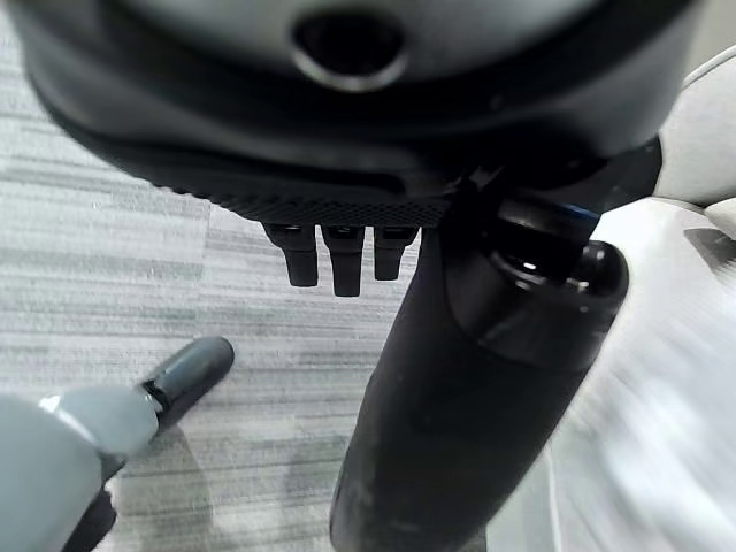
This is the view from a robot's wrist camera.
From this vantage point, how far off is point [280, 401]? Looks like 56.9 cm.
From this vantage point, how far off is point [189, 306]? Looks like 55.9 cm.
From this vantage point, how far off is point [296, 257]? Looks like 15.2 cm.
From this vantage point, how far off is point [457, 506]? Looks like 7.0 cm.
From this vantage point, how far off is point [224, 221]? Looks like 60.1 cm.
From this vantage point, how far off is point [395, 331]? Looks like 8.0 cm.
